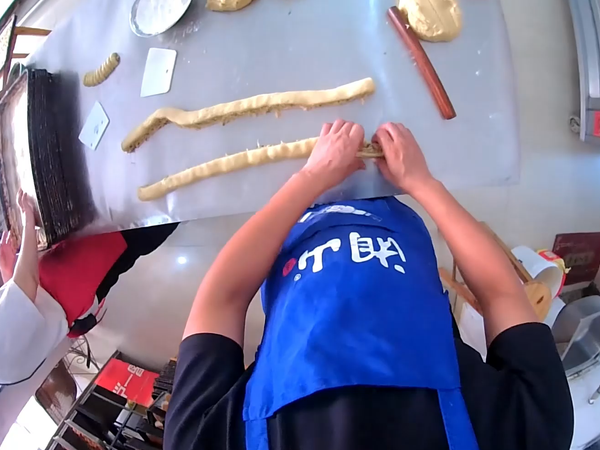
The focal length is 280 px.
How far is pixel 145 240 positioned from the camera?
1.078 metres

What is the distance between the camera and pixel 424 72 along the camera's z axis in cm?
48.5

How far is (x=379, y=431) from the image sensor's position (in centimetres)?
17.0

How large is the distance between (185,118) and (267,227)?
1.165 ft

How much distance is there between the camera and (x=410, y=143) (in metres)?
0.484

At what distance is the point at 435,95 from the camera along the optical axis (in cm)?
49.3

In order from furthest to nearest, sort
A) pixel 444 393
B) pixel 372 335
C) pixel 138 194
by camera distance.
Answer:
pixel 138 194 > pixel 372 335 > pixel 444 393

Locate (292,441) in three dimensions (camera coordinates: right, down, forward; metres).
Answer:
(-0.011, 0.175, 0.179)

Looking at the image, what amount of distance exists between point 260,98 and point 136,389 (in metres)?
2.250

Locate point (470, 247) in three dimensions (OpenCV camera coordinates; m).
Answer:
(0.278, 0.037, 0.402)

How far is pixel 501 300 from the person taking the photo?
32.5cm

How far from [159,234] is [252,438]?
1148 millimetres

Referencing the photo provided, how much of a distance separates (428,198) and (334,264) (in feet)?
0.732

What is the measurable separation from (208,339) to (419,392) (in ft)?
0.822

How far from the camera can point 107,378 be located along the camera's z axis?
1.710 meters

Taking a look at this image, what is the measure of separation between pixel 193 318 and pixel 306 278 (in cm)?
16.5

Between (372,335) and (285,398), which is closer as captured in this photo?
(285,398)

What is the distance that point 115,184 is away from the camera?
0.669m

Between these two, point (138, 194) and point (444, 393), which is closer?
point (444, 393)

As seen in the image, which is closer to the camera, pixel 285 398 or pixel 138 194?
pixel 285 398

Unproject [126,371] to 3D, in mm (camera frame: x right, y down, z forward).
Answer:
(-1510, 1219, 1817)

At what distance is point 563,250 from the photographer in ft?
4.176

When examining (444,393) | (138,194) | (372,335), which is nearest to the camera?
(444,393)
